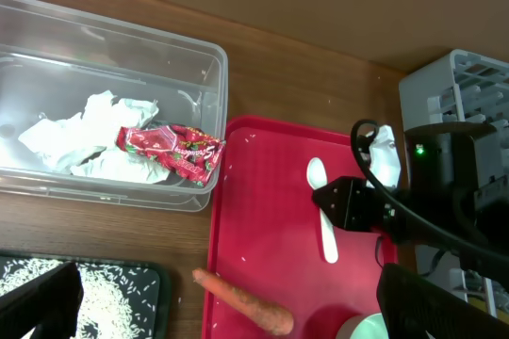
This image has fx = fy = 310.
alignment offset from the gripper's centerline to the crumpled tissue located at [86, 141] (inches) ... 6.9 to the left / 2.3 down
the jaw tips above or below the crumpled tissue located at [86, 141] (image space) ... below
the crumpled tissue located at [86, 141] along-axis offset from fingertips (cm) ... 27.2
